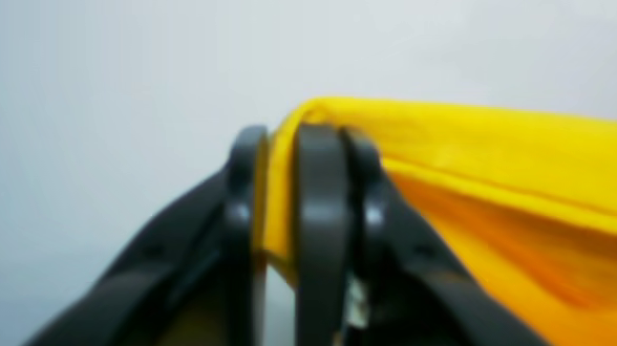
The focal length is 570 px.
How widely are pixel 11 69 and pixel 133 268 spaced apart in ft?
1.647

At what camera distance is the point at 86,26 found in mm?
496

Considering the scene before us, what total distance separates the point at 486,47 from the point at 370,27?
10.1 centimetres

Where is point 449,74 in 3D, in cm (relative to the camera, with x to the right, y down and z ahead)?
(12.4, -8.6, 50.9)

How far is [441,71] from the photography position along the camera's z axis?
1.670 ft

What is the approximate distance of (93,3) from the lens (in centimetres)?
49.0

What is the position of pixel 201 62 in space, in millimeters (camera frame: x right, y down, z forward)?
(-95, -98, 510)

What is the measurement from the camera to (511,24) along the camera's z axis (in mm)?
492

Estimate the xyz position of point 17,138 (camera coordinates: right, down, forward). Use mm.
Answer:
(-275, -32, 533)

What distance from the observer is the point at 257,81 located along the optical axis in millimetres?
516

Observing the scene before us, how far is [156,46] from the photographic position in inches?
19.83

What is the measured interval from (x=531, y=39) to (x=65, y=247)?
488 millimetres

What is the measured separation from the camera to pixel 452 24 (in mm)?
495

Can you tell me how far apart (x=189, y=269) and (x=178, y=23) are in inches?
17.64

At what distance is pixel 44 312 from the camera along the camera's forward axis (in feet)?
1.995

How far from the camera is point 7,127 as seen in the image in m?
0.529

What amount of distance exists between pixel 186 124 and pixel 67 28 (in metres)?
0.129

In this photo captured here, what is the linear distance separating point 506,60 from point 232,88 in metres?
0.242
